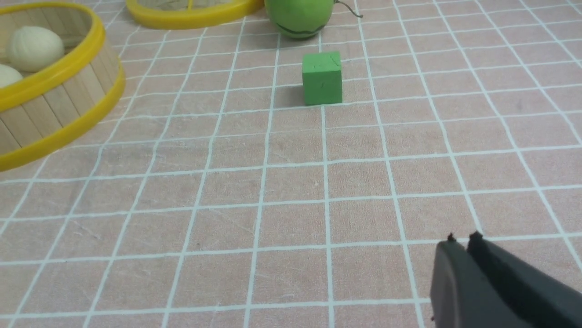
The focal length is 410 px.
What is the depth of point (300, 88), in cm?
41.2
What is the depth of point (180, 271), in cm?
26.6
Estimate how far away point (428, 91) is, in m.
0.383
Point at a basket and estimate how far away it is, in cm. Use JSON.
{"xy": [55, 104], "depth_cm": 37.0}
